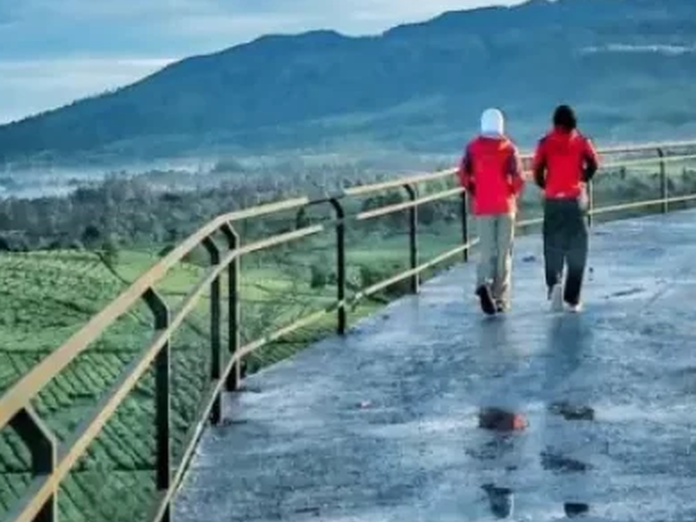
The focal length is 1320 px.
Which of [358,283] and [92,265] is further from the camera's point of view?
[92,265]

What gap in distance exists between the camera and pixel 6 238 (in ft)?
80.0

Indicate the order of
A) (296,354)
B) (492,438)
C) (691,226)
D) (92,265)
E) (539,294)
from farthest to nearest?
1. (92,265)
2. (691,226)
3. (539,294)
4. (296,354)
5. (492,438)

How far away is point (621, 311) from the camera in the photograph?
1142cm

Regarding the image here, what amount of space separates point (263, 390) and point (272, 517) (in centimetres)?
287

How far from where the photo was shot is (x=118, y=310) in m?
4.04

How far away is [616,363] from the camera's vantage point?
884cm

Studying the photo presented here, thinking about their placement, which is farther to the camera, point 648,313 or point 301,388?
point 648,313

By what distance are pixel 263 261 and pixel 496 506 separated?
4.67 meters

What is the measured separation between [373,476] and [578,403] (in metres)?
1.90

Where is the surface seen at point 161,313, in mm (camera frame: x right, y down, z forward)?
(-677, 193, 4926)

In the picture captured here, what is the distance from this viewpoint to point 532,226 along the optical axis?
21.9m

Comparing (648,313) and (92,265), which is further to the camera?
(92,265)

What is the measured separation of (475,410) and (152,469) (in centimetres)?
264

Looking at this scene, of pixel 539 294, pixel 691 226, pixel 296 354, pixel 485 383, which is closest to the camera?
pixel 485 383

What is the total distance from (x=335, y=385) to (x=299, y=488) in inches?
99.4

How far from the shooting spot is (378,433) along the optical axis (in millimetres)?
7015

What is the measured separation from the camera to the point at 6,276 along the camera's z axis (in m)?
28.5

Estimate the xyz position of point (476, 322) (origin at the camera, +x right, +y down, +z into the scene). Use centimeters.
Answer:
(107, 52, 1097)

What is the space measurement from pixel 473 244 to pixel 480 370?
7957 mm

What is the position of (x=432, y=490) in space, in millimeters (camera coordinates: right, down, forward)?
(368, 1007, 5788)

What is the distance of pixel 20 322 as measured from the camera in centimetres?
2539

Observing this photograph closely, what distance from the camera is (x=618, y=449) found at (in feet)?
21.1
